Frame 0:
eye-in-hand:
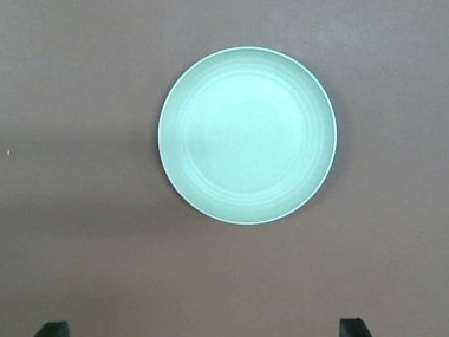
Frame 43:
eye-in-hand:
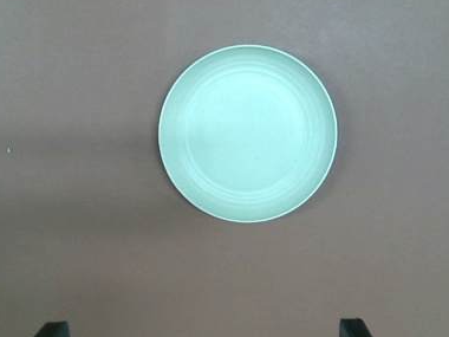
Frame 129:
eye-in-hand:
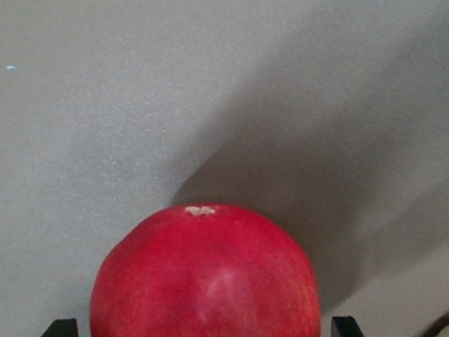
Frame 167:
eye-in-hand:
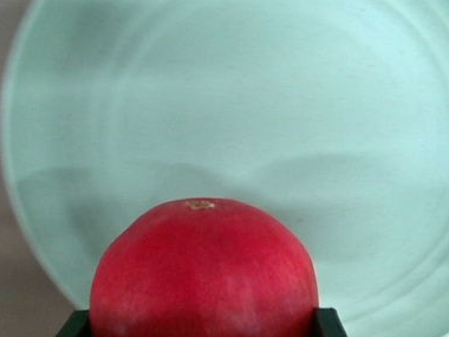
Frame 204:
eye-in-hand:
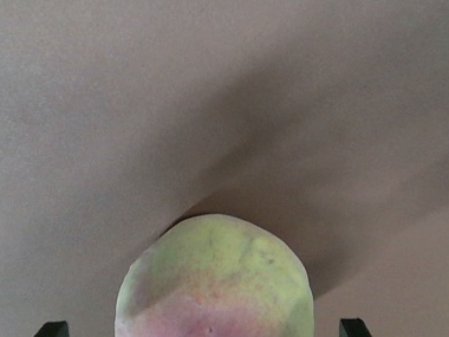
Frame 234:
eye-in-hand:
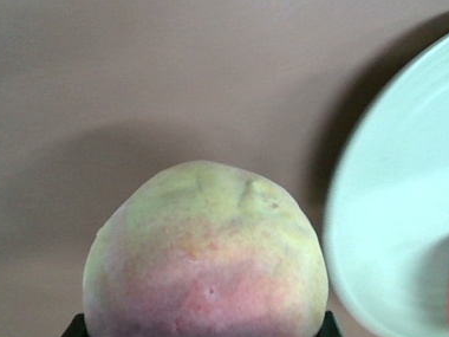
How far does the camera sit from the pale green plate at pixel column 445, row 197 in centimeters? Maybe 26.6 cm.
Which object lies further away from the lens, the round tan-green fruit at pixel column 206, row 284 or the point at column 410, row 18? I'd go with the point at column 410, row 18.
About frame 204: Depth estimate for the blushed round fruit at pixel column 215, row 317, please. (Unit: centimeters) The depth is 15.7 cm.
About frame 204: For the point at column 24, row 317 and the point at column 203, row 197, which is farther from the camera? Looks like the point at column 24, row 317.
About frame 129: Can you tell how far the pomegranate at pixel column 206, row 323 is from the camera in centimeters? Around 12.1 cm.
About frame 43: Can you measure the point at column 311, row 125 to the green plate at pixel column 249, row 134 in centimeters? They're about 8.0 cm apart.
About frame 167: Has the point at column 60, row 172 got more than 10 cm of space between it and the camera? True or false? true
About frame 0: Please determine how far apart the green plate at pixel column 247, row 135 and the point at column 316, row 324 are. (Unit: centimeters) Just about 28.5 cm.
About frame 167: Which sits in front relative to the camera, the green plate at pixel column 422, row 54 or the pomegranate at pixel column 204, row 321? The pomegranate.
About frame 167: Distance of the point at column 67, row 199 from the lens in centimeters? 21.0 cm or so.
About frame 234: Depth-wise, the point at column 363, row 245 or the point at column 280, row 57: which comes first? That's the point at column 280, row 57.
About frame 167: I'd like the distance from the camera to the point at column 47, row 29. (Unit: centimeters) The camera is 17.9 cm from the point at column 47, row 29.
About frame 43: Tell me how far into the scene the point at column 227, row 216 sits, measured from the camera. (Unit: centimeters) About 59.9 cm.
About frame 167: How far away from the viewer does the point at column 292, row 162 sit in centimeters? 19.8 cm from the camera.
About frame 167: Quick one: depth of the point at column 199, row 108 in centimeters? I'd say 19.3 cm.
